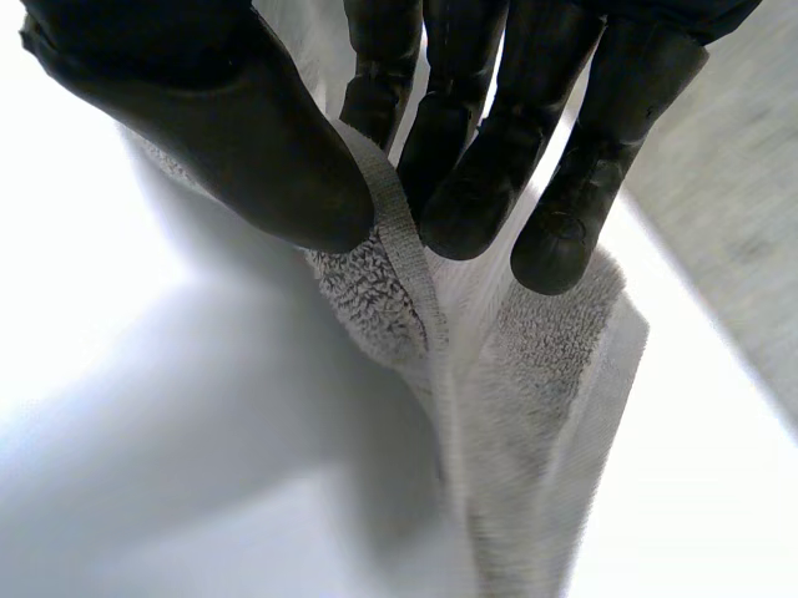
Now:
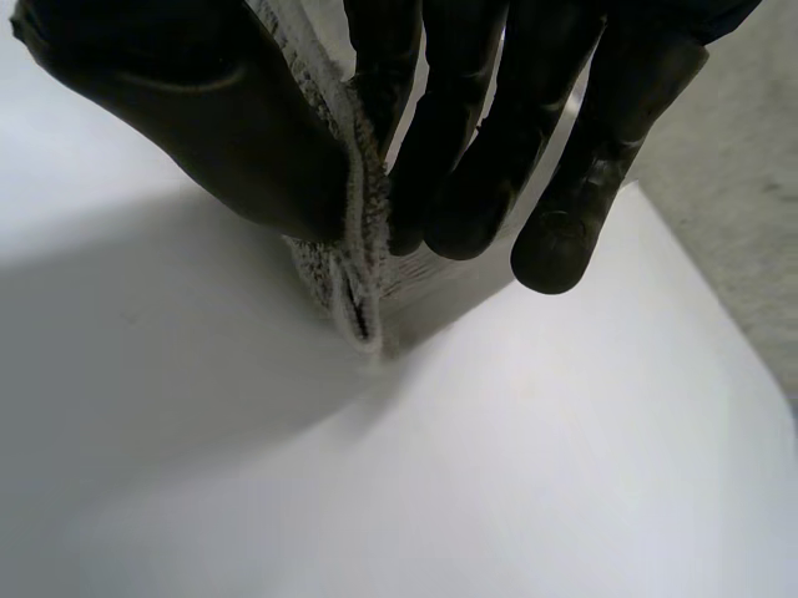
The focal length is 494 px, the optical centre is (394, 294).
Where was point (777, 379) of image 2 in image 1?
out of view
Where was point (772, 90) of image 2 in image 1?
out of view
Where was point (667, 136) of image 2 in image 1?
[792, 331]
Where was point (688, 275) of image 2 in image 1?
out of view
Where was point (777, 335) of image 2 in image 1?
out of view
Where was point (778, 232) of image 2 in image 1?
out of view
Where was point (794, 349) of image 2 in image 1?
out of view
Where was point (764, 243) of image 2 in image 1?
out of view
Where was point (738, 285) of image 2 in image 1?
out of view
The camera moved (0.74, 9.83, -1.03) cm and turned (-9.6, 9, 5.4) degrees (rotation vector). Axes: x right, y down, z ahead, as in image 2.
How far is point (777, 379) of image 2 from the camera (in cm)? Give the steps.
In image 1: out of view, so can't triangulate
Depth ≈ 58.3 cm
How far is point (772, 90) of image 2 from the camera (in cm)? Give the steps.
In image 1: out of view, so can't triangulate
Depth ≈ 50.3 cm
